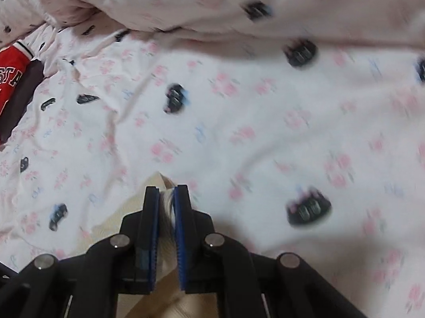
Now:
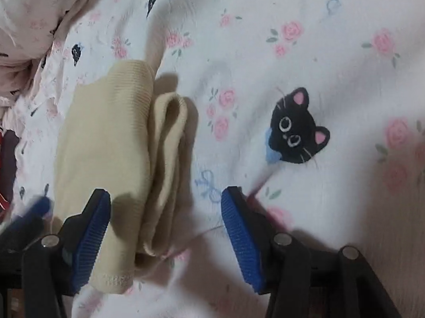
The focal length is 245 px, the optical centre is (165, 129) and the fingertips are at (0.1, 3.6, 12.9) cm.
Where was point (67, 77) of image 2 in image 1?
[149, 109]
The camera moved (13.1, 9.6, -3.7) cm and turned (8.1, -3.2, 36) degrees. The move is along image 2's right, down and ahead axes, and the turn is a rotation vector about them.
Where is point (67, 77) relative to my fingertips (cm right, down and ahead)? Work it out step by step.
Same point in image 1: (149, 109)
Lens distortion: too large to triangulate
Depth by eye ~ 30.8 cm
Right of the camera ~ -13.1 cm
Down from the camera ~ -7.1 cm
Offset = (right, down, depth) - fingertips = (-13.1, -7.1, 30.8) - (0.1, 3.6, 12.9) = (-13.2, -10.7, 17.9) cm
Is that point where the fingertips would close? no
